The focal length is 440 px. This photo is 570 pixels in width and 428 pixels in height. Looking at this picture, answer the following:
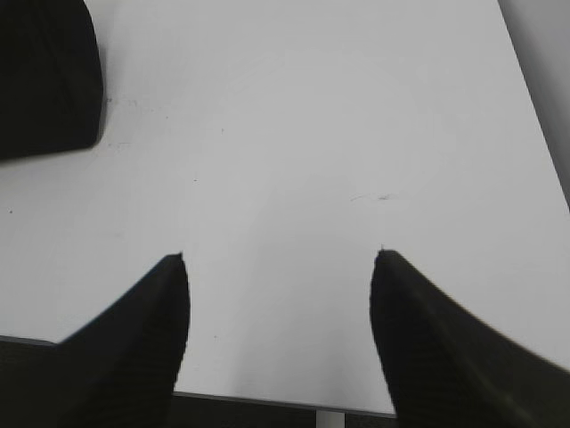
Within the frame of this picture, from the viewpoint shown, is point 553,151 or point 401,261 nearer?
point 401,261

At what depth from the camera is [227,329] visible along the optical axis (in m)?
0.32

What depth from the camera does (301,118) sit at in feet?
1.44

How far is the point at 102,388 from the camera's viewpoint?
0.211 feet

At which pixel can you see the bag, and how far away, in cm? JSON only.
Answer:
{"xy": [44, 76], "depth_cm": 33.7}

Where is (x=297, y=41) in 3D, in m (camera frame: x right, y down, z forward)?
(0.012, -0.178, 0.501)

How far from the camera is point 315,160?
41.1 centimetres

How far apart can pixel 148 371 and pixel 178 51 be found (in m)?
0.44

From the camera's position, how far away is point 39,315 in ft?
1.04

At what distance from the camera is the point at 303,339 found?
1.056 ft

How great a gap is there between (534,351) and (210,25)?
17.71 inches

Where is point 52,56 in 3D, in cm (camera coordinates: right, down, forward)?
(-17.6, -10.6, 33.0)

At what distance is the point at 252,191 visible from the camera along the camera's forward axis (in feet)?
1.27

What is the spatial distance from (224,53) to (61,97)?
0.19 meters

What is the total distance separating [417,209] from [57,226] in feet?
1.00

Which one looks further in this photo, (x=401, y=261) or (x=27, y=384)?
(x=401, y=261)

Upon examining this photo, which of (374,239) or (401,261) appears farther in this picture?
(374,239)

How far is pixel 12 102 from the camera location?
1.133ft
